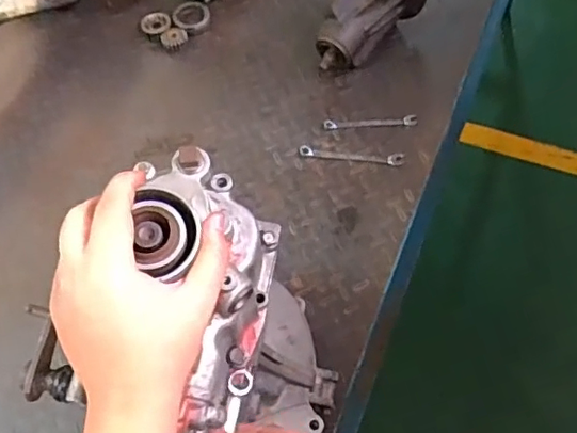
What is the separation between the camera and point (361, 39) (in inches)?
44.23

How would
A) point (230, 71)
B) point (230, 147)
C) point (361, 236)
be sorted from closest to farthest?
point (361, 236) → point (230, 147) → point (230, 71)

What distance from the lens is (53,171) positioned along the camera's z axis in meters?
1.086

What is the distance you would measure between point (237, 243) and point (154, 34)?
867 mm

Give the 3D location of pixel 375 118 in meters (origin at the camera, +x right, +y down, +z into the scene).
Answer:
(0.159, -0.174, 1.105)

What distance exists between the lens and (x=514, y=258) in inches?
79.68

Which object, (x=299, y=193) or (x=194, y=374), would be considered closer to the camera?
(x=194, y=374)

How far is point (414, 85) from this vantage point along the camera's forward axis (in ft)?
3.746

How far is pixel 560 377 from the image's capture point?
186.7 cm

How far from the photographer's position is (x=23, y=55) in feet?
4.115

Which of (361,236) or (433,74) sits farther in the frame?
(433,74)

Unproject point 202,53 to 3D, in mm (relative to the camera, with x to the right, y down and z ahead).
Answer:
(-170, -321, 1240)

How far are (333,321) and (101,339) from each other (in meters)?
0.598

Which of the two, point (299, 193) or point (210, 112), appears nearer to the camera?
point (299, 193)

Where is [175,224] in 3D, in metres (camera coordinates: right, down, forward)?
(-0.070, 0.006, 0.377)

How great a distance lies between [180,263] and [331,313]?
0.569 meters

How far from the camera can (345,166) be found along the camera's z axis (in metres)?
1.039

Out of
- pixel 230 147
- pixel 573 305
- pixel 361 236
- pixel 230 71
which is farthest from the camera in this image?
pixel 573 305

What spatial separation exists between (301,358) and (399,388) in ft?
4.218

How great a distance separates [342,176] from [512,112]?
1477 millimetres

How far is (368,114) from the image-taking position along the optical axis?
3.659 feet

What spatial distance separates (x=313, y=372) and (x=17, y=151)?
711 mm

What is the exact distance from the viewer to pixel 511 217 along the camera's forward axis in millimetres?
2007
